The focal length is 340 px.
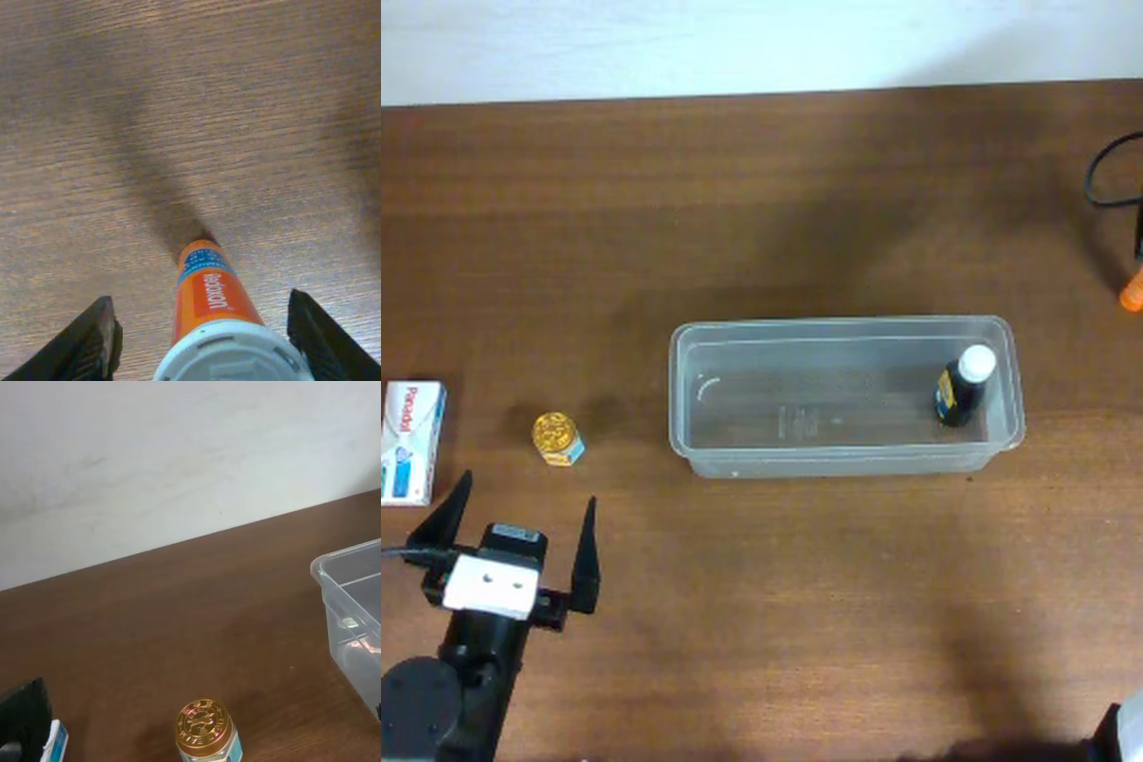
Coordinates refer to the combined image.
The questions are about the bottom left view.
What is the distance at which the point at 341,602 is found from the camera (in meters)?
0.236

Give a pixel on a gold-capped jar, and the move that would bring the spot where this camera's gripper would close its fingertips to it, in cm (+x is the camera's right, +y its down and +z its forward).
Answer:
(205, 732), offset (0.3, 7.0, 12.4)

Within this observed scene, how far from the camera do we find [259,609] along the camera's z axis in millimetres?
407

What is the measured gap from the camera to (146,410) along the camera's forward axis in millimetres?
532

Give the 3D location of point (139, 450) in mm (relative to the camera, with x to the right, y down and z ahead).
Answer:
(-80, -193, 555)

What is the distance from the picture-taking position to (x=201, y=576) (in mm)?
505

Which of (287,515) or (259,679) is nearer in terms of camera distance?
(259,679)

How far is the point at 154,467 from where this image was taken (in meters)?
0.570

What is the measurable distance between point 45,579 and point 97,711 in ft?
1.175

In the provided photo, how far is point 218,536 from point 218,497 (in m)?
0.067

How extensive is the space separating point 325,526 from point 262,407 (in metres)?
0.220

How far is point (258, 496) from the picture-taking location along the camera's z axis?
61.5cm

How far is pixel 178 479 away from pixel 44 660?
341 millimetres

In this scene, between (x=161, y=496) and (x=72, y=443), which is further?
(x=161, y=496)

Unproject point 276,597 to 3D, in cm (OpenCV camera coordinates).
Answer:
(10.7, 3.2, 41.8)

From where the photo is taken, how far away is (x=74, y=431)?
0.532 metres

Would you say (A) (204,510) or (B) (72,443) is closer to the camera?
(B) (72,443)

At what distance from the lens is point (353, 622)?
0.226 meters
